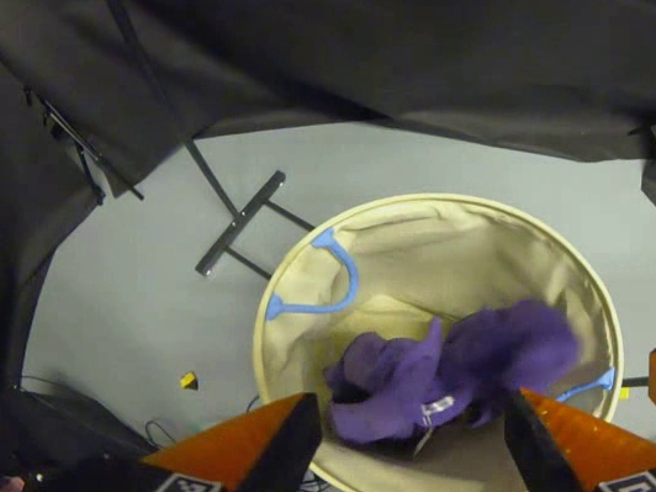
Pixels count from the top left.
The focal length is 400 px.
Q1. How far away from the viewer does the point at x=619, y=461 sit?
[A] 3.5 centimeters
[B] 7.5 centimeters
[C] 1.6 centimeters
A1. B

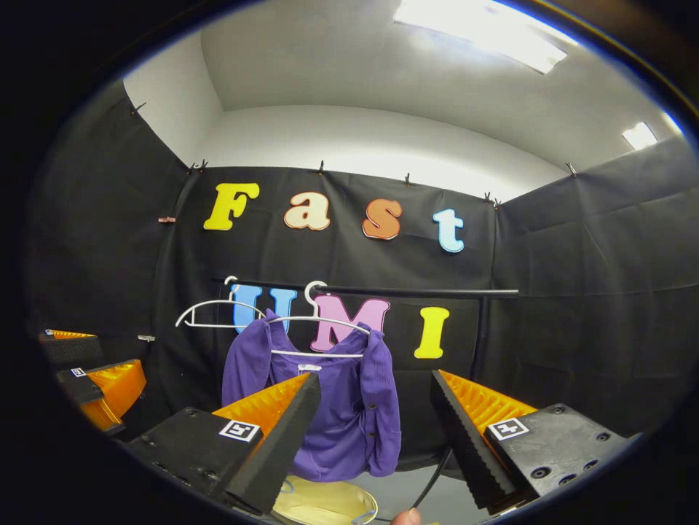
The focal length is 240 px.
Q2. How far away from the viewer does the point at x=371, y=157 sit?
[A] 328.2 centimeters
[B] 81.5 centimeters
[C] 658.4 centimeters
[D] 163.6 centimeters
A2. D

